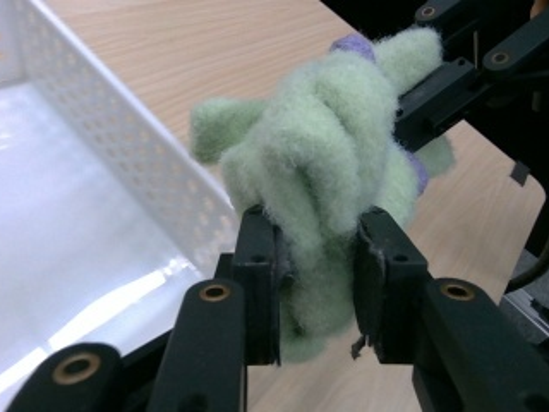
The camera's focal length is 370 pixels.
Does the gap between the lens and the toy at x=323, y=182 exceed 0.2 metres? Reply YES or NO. NO
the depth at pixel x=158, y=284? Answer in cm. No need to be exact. Maybe 25 centimetres.
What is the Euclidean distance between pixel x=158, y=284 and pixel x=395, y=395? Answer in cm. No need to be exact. About 18 centimetres apart.
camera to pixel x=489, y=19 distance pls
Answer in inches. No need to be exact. Pixel x=489, y=19 sits about 6 inches away.
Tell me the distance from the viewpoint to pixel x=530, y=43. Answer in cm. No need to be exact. Around 12 centimetres.
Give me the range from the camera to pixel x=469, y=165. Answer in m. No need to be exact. Maybe 0.45 metres.
